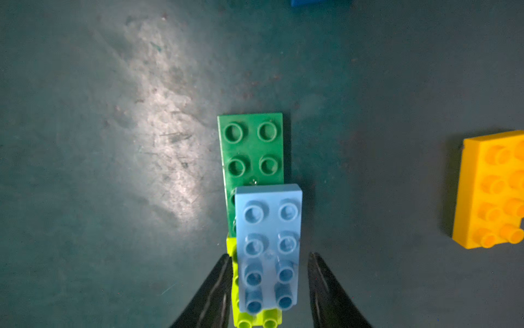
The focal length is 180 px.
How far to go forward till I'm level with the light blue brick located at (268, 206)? 8 mm.
